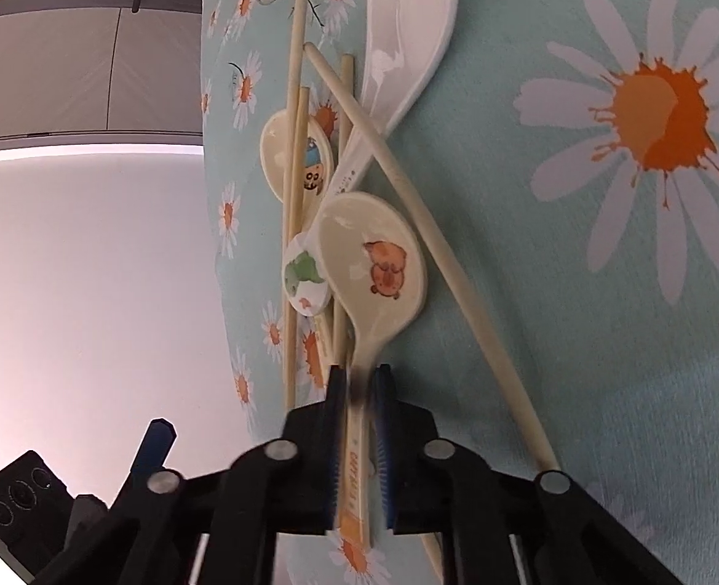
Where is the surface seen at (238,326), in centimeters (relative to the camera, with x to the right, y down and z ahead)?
(-8.9, 2.5, 26.9)

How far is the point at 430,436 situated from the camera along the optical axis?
0.282ft

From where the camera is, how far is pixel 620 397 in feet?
0.209

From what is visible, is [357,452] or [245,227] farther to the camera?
[245,227]

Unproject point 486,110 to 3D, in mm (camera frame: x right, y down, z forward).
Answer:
(33, -47, 86)

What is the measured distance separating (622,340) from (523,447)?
38mm

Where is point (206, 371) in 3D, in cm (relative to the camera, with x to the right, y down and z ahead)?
(-56.0, 29.0, 129.1)

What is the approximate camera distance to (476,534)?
0.053 meters

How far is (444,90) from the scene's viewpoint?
0.315ft

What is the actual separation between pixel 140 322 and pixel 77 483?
64.7cm

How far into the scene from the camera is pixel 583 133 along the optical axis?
0.066 metres

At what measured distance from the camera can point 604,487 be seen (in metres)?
0.065

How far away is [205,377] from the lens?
1.280 meters

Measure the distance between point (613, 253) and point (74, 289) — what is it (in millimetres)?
1497

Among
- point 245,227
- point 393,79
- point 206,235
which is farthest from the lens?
point 206,235

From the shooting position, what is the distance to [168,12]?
85.3cm

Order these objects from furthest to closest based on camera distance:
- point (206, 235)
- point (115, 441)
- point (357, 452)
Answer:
point (206, 235) → point (115, 441) → point (357, 452)

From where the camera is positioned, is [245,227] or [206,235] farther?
[206,235]

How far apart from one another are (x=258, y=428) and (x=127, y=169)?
1546 mm

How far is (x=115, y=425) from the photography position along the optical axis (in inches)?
41.02

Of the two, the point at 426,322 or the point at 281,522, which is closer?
the point at 281,522

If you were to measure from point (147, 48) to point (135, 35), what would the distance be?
0.259ft
